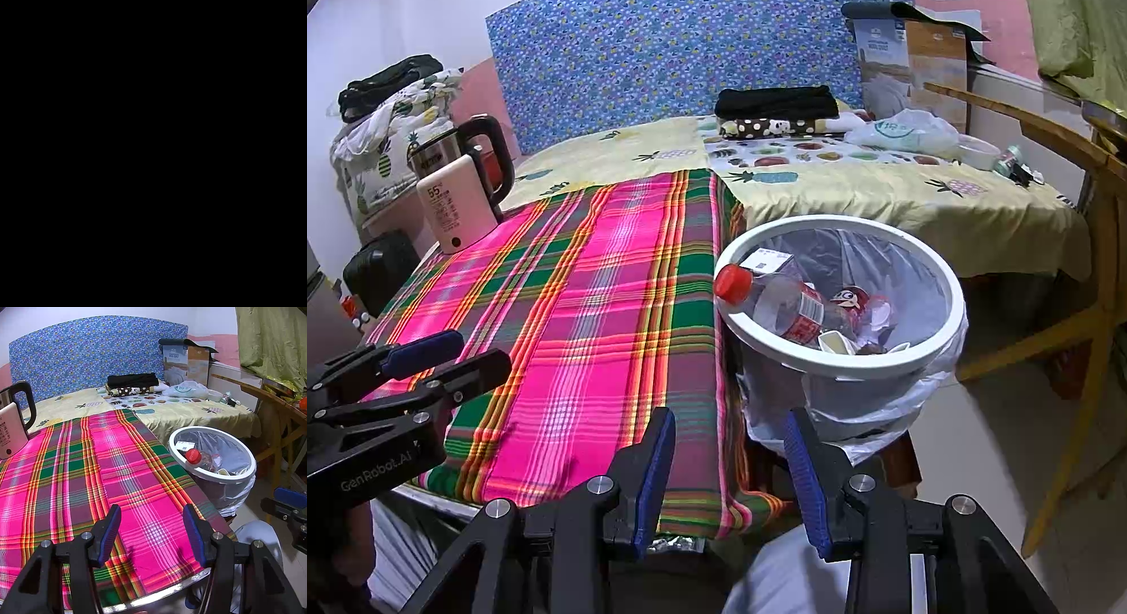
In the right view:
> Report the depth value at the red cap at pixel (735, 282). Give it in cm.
27.1
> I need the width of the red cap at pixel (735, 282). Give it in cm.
2.8
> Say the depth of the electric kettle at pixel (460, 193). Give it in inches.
17.5
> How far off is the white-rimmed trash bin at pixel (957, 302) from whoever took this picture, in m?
0.265
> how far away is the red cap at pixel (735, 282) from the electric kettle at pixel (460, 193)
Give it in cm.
53.6
